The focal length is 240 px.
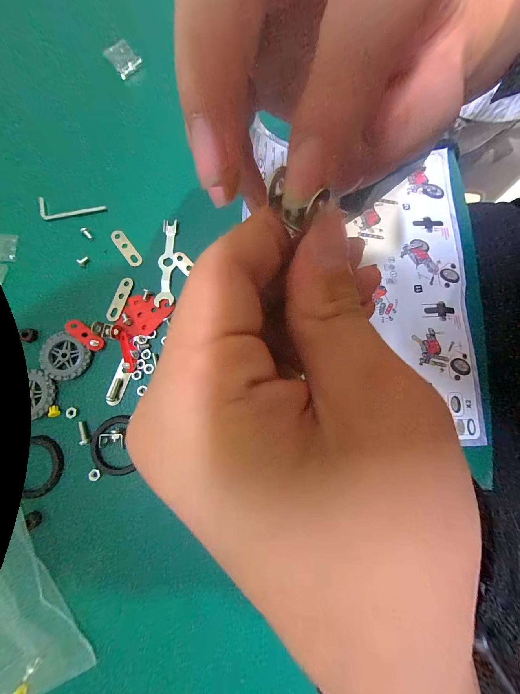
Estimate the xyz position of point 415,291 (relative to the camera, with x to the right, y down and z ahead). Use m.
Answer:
(0.115, -0.041, 0.176)

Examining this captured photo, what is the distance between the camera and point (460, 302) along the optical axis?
0.17m

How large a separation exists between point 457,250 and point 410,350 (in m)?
0.09

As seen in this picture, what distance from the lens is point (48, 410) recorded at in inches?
6.27

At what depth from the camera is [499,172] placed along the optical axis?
0.51 metres

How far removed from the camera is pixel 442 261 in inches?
7.06

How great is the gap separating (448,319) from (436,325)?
0.01m

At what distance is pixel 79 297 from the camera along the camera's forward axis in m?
0.18

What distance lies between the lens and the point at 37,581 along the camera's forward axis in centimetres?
13.8

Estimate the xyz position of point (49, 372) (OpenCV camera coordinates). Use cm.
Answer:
(-14.4, 1.7, 16.3)

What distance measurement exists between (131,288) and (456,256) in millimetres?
245

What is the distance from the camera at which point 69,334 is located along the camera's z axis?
167mm

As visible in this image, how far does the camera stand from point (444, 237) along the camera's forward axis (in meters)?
0.18

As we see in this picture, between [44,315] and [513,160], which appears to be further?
[513,160]

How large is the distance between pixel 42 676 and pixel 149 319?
0.21 m

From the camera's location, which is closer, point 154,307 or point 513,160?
point 154,307

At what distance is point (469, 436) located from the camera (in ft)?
0.53

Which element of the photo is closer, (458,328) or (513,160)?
(458,328)

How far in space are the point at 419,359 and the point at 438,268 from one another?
7.1 cm

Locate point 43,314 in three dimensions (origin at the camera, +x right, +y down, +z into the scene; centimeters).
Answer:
(-15.7, -2.3, 17.2)
